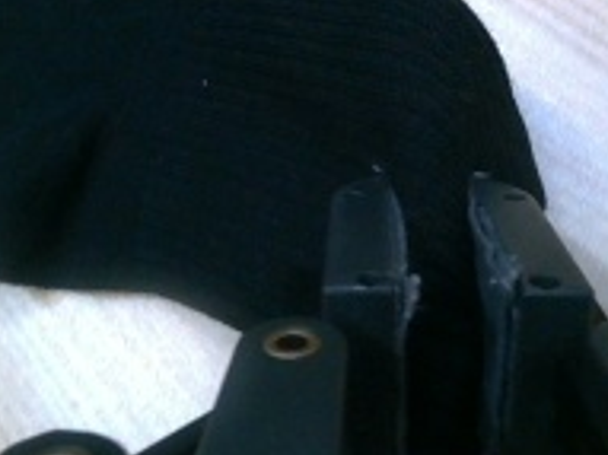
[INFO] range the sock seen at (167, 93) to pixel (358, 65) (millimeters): 56
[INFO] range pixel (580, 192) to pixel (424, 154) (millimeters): 46
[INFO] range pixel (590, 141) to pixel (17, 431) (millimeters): 131
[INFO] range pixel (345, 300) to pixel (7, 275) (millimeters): 107
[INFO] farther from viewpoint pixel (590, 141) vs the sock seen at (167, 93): sock seen at (167, 93)
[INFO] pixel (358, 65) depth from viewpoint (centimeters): 12.3
